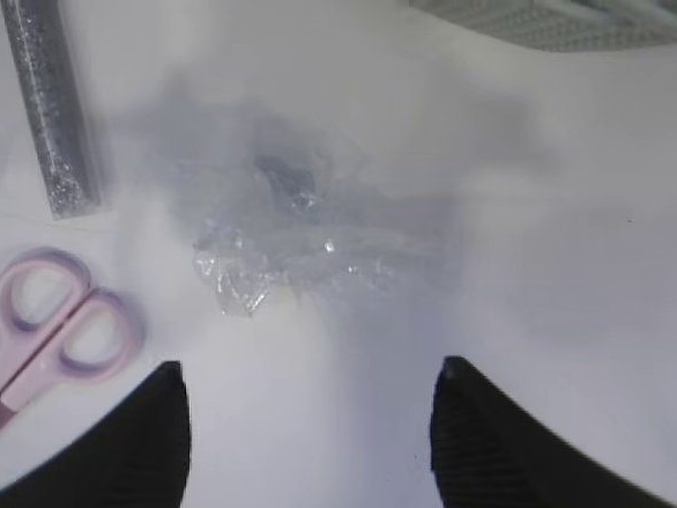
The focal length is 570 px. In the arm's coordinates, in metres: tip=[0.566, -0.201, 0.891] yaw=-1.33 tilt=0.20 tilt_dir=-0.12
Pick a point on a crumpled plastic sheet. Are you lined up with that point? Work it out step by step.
Crumpled plastic sheet: pixel (295, 249)
Going straight down, the gripper lands at: (285, 262)
Gap right in the image ~ 0.003 m
Gap up in the image ~ 0.005 m
Image right, in the arm's axes = (cos(yaw), sin(yaw)) = (cos(-1.33), sin(-1.33)) = (0.238, -0.971)
Image up, in the arm's axes = (-sin(yaw), cos(yaw)) = (0.971, 0.238)
Move = gap right * image right + gap up * image up = 0.003 * (0.238, -0.971) + 0.005 * (0.971, 0.238) = (0.006, -0.002) m
Goal = tip + move = (0.566, -0.201) + (0.006, -0.002) = (0.572, -0.203) m
Distance to move = sqrt(0.006**2 + (-0.002)**2) = 0.006 m
Lined up (within 0.02 m)? 0.006 < 0.02, so yes
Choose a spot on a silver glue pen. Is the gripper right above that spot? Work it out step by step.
Silver glue pen: pixel (50, 110)
Going straight down, the gripper lands at: (285, 262)
Gap right in the image ~ -0.079 m
Gap up in the image ~ 0.055 m
Image right, in the arm's axes = (cos(yaw), sin(yaw)) = (cos(-1.33), sin(-1.33)) = (0.238, -0.971)
Image up, in the arm's axes = (-sin(yaw), cos(yaw)) = (0.971, 0.238)
Move = gap right * image right + gap up * image up = -0.079 * (0.238, -0.971) + 0.055 * (0.971, 0.238) = (0.035, 0.090) m
Goal = tip + move = (0.566, -0.201) + (0.035, 0.090) = (0.601, -0.111) m
Distance to move = sqrt(0.035**2 + 0.090**2) = 0.097 m
Lined up (within 0.02 m)? 0.097 >= 0.02, so no
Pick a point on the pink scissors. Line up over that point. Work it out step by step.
Pink scissors: pixel (41, 343)
Going straight down, the gripper lands at: (285, 262)
Gap right in the image ~ -0.089 m
Gap up in the image ~ -0.027 m
Image right, in the arm's axes = (cos(yaw), sin(yaw)) = (cos(-1.33), sin(-1.33)) = (0.238, -0.971)
Image up, in the arm's axes = (-sin(yaw), cos(yaw)) = (0.971, 0.238)
Move = gap right * image right + gap up * image up = -0.089 * (0.238, -0.971) + (-0.027) * (0.971, 0.238) = (-0.047, 0.080) m
Goal = tip + move = (0.566, -0.201) + (-0.047, 0.080) = (0.519, -0.121) m
Distance to move = sqrt((-0.047)**2 + 0.080**2) = 0.093 m
Already lined up (within 0.02 m)? 0.093 >= 0.02, so no
